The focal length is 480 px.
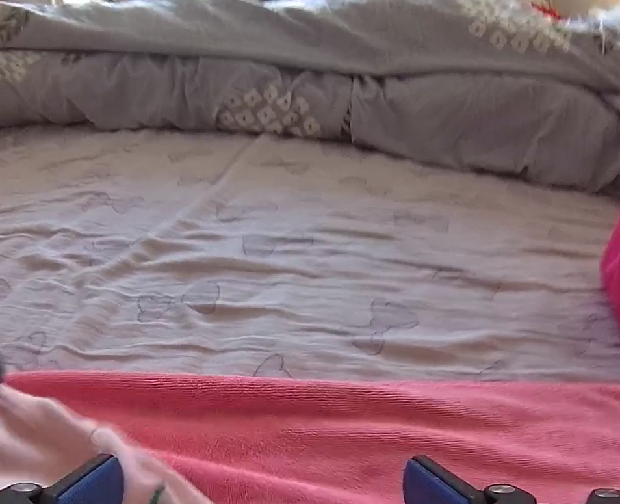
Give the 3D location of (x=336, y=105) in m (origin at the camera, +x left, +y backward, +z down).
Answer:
(-0.036, -0.599, -0.186)

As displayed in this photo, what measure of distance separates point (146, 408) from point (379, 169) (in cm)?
40.9

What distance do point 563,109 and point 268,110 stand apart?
0.38 metres

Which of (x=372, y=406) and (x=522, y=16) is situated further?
(x=522, y=16)

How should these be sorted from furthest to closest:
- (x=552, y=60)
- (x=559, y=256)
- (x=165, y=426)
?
(x=552, y=60), (x=559, y=256), (x=165, y=426)

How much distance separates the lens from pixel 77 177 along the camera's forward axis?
0.49 m

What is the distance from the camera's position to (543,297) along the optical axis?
345mm

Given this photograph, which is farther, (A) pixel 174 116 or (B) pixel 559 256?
(A) pixel 174 116

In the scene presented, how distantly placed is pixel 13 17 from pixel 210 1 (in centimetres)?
32.2

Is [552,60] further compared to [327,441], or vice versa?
[552,60]

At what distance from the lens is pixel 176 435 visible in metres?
0.20

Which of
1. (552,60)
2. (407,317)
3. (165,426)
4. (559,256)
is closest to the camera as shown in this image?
(165,426)

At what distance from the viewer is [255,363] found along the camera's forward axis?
0.26 metres

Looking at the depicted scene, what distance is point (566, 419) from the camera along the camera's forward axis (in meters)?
0.23

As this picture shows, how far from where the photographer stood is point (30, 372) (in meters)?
0.22

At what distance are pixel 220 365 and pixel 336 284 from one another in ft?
0.36

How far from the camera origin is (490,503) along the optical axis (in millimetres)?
87

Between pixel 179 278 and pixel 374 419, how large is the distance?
0.17 metres

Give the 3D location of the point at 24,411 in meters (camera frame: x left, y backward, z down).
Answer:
(0.129, -0.184, 0.068)

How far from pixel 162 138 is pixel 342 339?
0.44 m

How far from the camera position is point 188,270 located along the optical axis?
0.33 m

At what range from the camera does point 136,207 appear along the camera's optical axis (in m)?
0.42

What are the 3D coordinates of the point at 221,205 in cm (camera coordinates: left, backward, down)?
(7.8, -43.0, -4.2)
